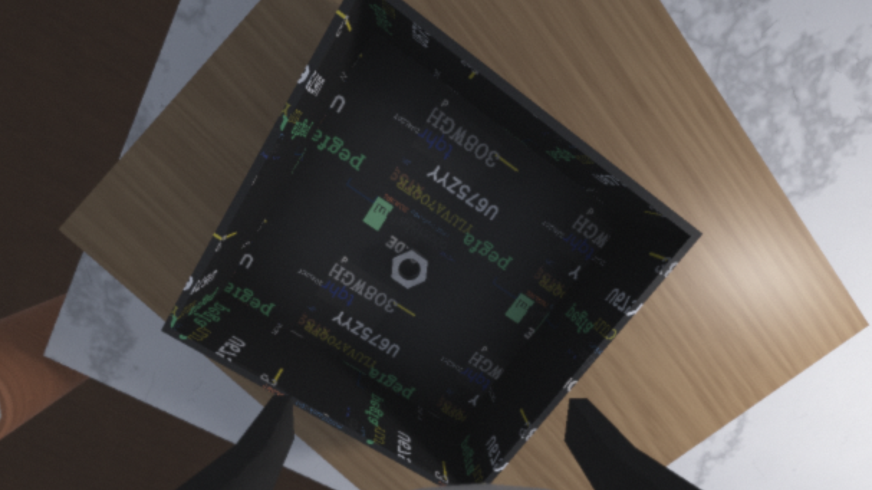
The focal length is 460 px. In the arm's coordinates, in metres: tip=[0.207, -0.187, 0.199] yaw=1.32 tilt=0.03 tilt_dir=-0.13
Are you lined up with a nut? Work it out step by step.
Nut: pixel (414, 278)
Going straight down, the gripper lands at: (413, 258)
Error right in the picture ≈ 0.000 m
Error up in the picture ≈ -0.013 m
Picture right, in the arm's axes = (cos(yaw), sin(yaw)) = (cos(1.32), sin(1.32)) = (0.248, 0.969)
Picture up, in the arm's axes = (-sin(yaw), cos(yaw)) = (-0.969, 0.248)
Move = error right × picture right + error up × picture up = 0.000 × (0.248, 0.969) + (-0.013) × (-0.969, 0.248) = (0.013, -0.003) m
New position = tip + move = (0.207, -0.187) + (0.013, -0.003) = (0.220, -0.190) m
Distance to move = √(0.013² + (-0.003)²) = 0.013 m
Lined up (within 0.02 m)? 0.013 < 0.02, so yes
